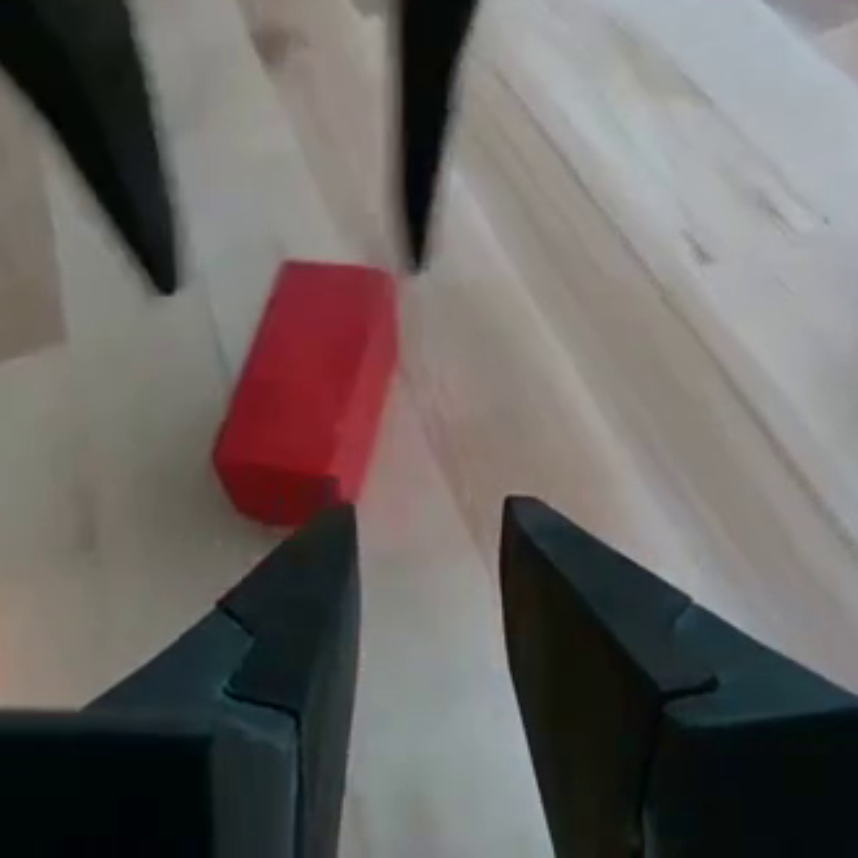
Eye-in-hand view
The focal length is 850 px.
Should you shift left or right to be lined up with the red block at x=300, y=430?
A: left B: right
A
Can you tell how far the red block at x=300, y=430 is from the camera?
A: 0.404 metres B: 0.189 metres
B
